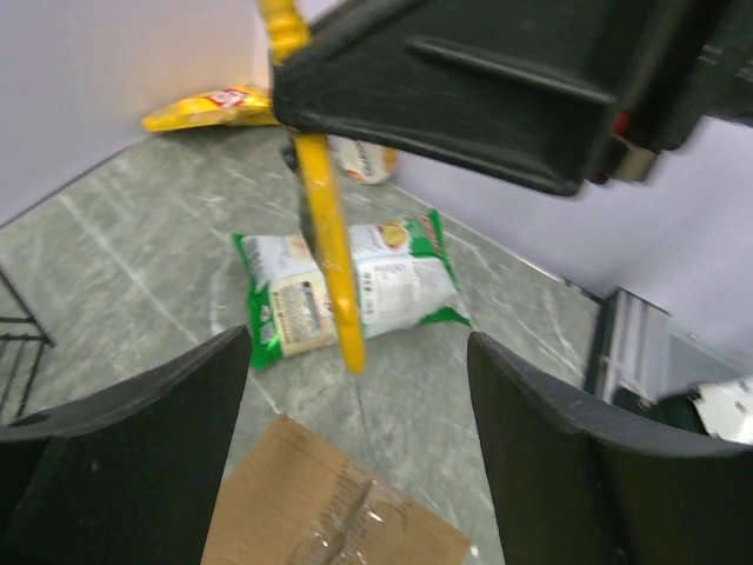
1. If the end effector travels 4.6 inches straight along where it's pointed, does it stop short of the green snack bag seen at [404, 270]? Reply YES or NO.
YES
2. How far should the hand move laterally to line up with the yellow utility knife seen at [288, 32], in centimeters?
left by 1.4 centimeters
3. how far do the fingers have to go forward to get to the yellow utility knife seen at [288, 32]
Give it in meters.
0.029 meters
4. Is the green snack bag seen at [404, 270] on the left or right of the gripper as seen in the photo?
right
